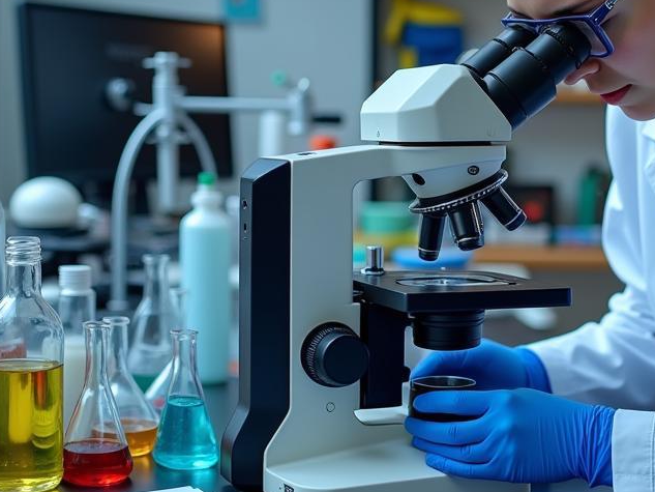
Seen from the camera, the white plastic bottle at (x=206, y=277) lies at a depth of 181.6 centimeters.
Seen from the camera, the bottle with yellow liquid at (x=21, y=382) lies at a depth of 140.9 centimeters.
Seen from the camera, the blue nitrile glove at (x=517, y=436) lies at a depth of 140.3 centimeters.
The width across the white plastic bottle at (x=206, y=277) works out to 4.8 centimeters.
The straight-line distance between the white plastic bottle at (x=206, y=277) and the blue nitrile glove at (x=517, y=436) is 52.5 centimeters.
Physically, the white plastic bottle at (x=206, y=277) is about 21.5 centimeters in length.
